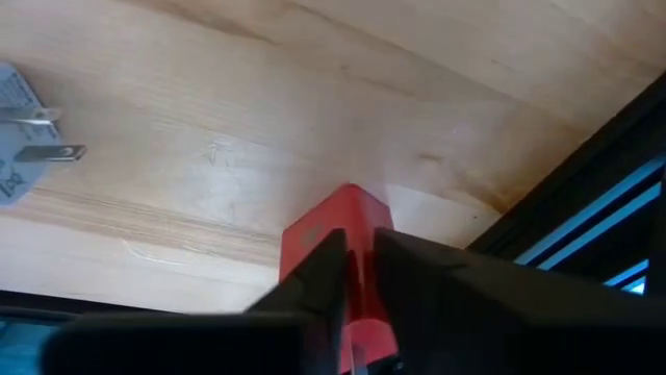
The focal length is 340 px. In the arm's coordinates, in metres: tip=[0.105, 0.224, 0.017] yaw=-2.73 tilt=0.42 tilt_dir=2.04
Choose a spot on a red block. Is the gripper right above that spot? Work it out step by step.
Red block: at (352, 211)
Where the gripper would land: (364, 242)
Offset right in the image ≈ -0.002 m
Offset up in the image ≈ 0.000 m
Image right, in the arm's axes = (cos(yaw), sin(yaw)) = (cos(-2.73), sin(-2.73)) = (-0.916, -0.400)
Image up, in the arm's axes = (-sin(yaw), cos(yaw)) = (0.400, -0.916)
Move = offset right × image right + offset up × image up = -0.002 × (-0.916, -0.400) + 0.000 × (0.400, -0.916) = (0.002, 0.001) m
Target = tip + move = (0.105, 0.224) + (0.002, 0.001) = (0.107, 0.225) m
Length of the move = √(0.002² + 0.001²) = 0.002 m
Lined up (within 0.02 m)? 0.002 < 0.02, so yes
